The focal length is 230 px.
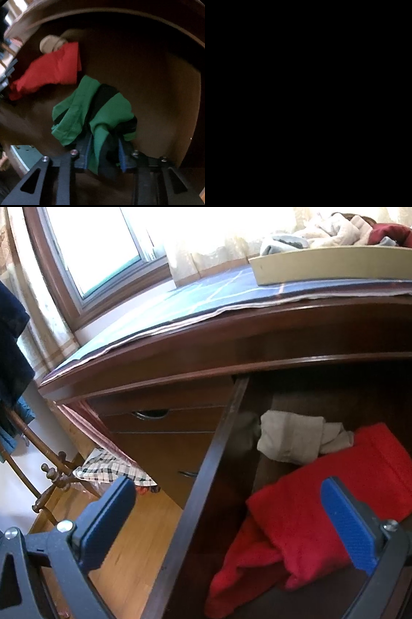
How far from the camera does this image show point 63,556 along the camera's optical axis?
51mm

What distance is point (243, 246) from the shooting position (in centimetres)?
54.4

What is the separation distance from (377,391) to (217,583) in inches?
11.17

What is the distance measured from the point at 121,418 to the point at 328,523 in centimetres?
35.8

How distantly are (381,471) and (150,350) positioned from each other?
0.226 meters

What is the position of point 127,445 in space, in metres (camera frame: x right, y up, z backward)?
(-0.167, -0.068, -0.453)

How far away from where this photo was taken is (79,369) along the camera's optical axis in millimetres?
260

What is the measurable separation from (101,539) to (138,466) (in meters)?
0.460

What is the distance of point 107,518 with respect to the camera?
81 millimetres

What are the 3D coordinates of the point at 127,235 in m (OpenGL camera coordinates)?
(-0.366, 0.773, -0.709)

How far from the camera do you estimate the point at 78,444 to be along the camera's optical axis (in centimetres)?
128.3

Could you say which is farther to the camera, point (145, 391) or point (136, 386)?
point (145, 391)

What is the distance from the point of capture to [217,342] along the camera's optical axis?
17.3 cm

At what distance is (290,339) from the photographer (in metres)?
0.150

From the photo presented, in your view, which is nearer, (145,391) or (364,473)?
(364,473)

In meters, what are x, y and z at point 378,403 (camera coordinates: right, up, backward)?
(0.212, 0.012, -0.217)

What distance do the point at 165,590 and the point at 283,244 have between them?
0.955 ft

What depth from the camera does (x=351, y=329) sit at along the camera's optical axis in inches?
4.93

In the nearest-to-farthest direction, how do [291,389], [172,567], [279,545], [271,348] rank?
[172,567]
[279,545]
[271,348]
[291,389]

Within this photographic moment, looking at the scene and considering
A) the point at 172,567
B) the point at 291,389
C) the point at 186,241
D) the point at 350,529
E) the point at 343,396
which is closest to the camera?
the point at 350,529

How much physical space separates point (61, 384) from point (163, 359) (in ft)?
0.730

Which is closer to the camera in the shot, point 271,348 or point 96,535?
point 96,535

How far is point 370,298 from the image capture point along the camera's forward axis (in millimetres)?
104
